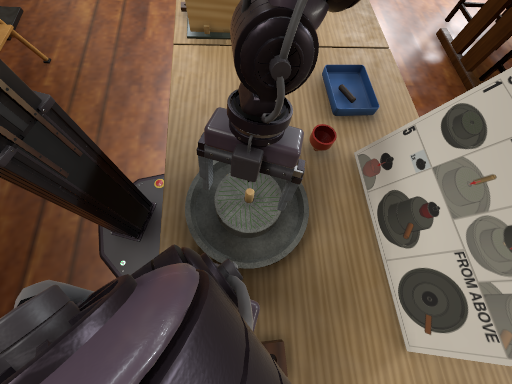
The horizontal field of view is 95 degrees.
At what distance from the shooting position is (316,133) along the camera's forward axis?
0.56 m

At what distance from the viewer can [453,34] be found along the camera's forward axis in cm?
218.9

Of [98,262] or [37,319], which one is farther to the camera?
[98,262]

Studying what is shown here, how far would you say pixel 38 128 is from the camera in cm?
46.3

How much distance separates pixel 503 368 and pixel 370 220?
1.127 feet

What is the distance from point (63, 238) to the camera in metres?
1.24

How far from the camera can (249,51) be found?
0.572 ft

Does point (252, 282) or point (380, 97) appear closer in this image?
point (252, 282)

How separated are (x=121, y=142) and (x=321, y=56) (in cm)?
129.0

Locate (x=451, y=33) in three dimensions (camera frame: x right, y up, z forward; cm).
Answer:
(181.0, 146.8, 219.3)

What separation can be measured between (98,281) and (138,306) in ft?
4.66

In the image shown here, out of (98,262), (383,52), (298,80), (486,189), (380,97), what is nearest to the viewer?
(298,80)

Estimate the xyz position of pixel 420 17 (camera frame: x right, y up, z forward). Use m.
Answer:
(1.563, 1.658, 2.250)

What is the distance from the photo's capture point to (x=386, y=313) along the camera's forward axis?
45.8 centimetres

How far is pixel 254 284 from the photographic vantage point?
0.46 meters

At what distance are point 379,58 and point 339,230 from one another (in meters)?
0.59

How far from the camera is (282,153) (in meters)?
0.26

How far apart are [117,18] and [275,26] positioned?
8.005 ft

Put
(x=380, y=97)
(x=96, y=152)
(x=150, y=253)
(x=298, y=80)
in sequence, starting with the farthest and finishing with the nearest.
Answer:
(x=150, y=253)
(x=380, y=97)
(x=96, y=152)
(x=298, y=80)

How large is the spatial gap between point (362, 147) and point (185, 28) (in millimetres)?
631

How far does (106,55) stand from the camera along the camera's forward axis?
1745 mm

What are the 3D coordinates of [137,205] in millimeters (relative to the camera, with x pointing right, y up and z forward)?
(-464, -53, 926)

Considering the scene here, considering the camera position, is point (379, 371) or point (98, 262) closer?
point (379, 371)
